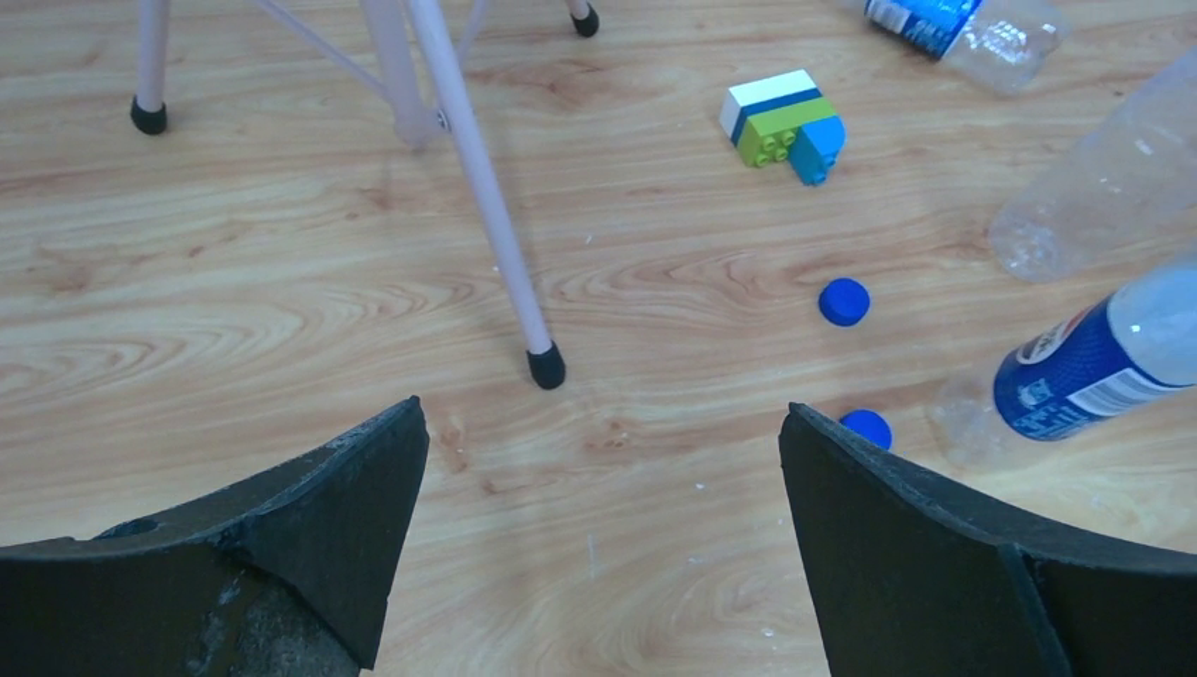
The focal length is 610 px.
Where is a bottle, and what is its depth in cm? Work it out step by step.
Position in the image: (1107, 363)
Endpoints: (1058, 324), (1111, 417)
Size in pixels = sqrt((1111 - 1058)**2 + (417 - 324)**2) = 107 px
Real size ~ 4.5 cm
Depth = focal length * real size / size in pixels = 610 * 4.5 / 107 = 25.7 cm
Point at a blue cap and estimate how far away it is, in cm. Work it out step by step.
Position in the image: (846, 295)
Endpoints: (827, 319), (861, 285)
Size in pixels = sqrt((861 - 827)**2 + (319 - 285)**2) = 48 px
Real size ~ 3.2 cm
Depth = focal length * real size / size in pixels = 610 * 3.2 / 48 = 40.7 cm
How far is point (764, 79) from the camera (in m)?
0.44
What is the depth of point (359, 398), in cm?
34.7
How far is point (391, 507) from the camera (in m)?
0.12
